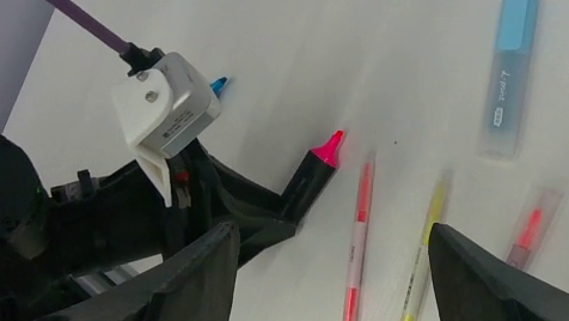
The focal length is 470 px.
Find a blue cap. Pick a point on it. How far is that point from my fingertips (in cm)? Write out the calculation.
Where the fingertips would meet: at (332, 235), depth ≈ 14.9 cm
Blue cap: at (515, 34), depth ≈ 31.1 cm
Forward = object depth - fingertip depth = 31.1 - 14.9 = 16.2 cm
Right of the fingertips ≈ 12.0 cm
Down from the fingertips ≈ -11.3 cm
Straight-line distance = √(forward² + right² + down²) = √(16.2² + 12.0² + (-11.3)²) = 23.1 cm
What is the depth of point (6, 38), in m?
0.63
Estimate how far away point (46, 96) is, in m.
0.60
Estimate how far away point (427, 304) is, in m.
0.32
